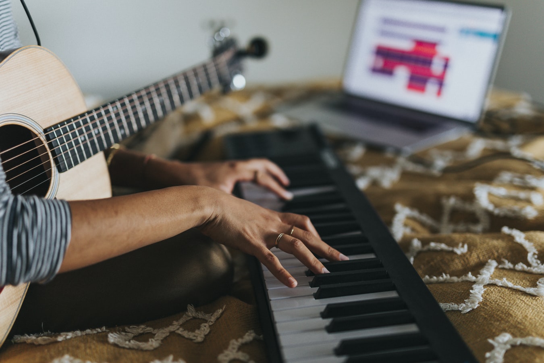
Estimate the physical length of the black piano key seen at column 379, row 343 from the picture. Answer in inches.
3.6 in
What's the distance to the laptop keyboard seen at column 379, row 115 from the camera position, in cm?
122.5 cm
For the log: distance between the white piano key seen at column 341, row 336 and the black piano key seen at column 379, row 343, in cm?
3.8 cm
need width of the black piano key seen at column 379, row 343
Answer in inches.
0.5 in
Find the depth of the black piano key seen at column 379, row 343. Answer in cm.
59.6 cm
